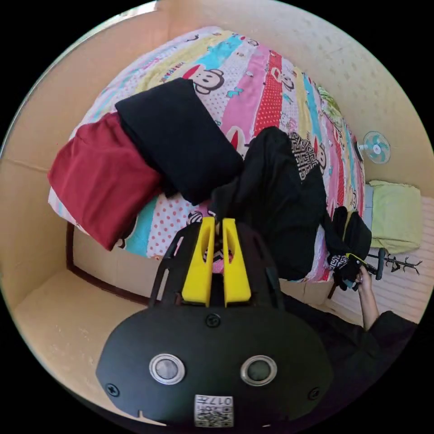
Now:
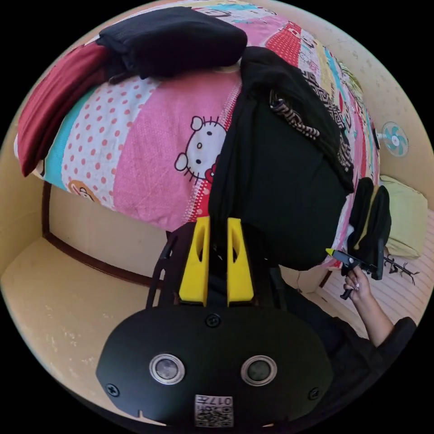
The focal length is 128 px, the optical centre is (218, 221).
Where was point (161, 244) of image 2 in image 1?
hidden
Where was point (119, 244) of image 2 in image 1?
[145, 277]
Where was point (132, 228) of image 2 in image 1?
[156, 264]
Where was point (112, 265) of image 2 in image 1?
[138, 295]
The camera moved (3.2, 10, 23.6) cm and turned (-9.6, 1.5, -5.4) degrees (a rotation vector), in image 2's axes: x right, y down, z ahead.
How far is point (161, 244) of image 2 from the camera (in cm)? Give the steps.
Match in image 1: hidden, so can't triangulate
Depth by eye ≈ 87.2 cm
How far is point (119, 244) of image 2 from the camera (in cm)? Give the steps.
Match in image 1: (145, 277)
Lens distortion: too large to triangulate
Depth by eye ≈ 79.5 cm
